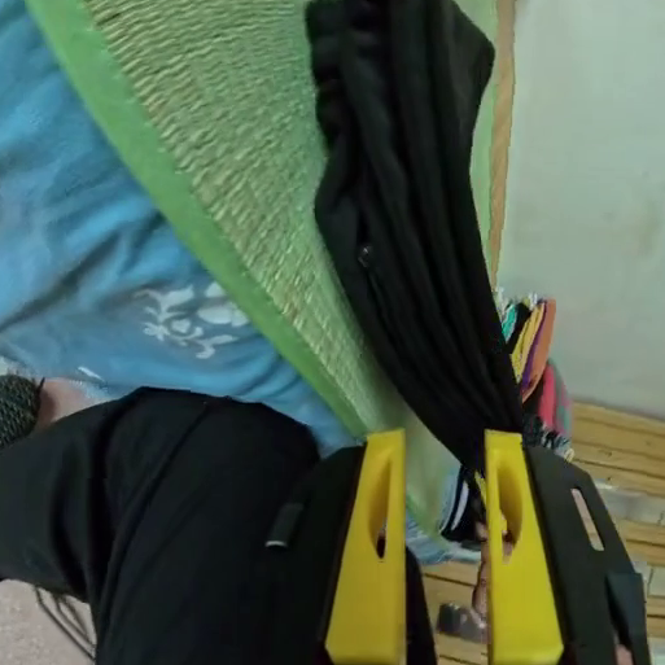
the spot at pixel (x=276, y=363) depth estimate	21 centimetres
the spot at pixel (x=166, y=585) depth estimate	16 centimetres
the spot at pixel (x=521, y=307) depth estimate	88 centimetres
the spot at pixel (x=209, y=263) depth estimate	14 centimetres
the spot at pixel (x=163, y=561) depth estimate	16 centimetres
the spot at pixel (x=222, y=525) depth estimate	18 centimetres
